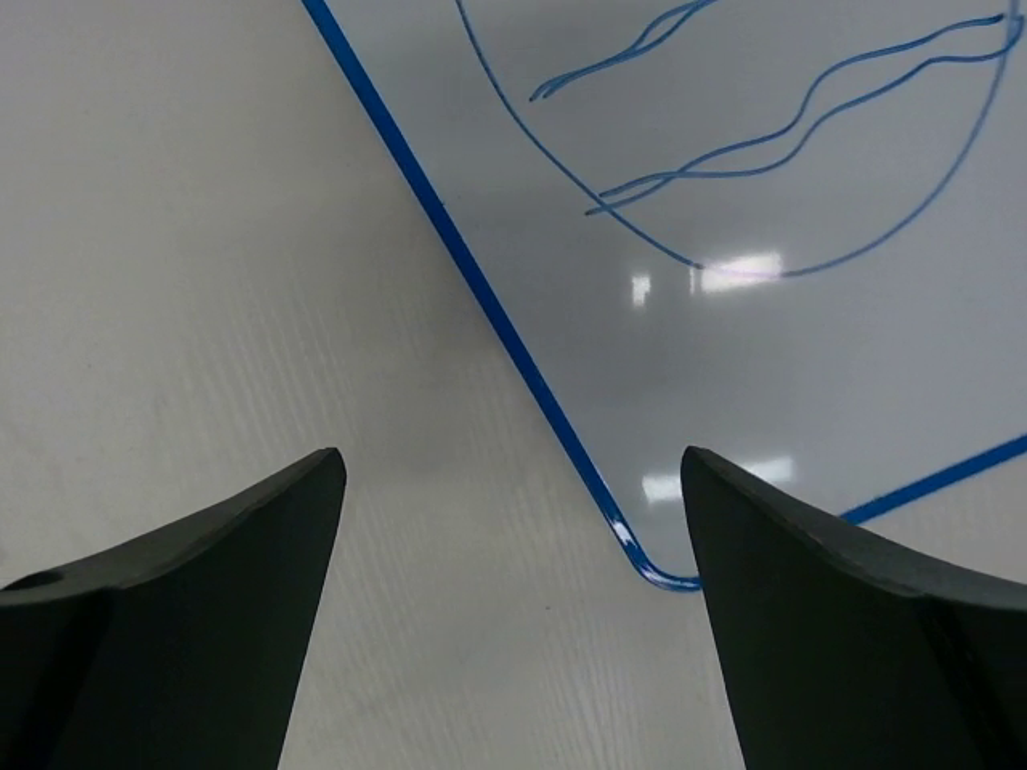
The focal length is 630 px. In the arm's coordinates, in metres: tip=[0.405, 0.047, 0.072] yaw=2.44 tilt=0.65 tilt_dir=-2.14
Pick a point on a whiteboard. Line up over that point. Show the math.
Whiteboard: at (729, 220)
Spot straight below the gripper: (531, 400)
Error right in the image: about 0.061 m
Error up in the image: about 0.059 m
Image right, in the arm's axes = (cos(yaw), sin(yaw)) = (cos(2.44), sin(2.44)) = (-0.764, 0.645)
Image up, in the arm's axes = (-sin(yaw), cos(yaw)) = (-0.645, -0.764)
Move = error right * image right + error up * image up = 0.061 * (-0.764, 0.645) + 0.059 * (-0.645, -0.764) = (-0.085, -0.006) m
New position = tip + move = (0.405, 0.047) + (-0.085, -0.006) = (0.320, 0.041) m
Length of the move = sqrt((-0.085)^2 + (-0.006)^2) = 0.085 m
Already lined up (within 0.02 m)? 0.085 >= 0.02, so no
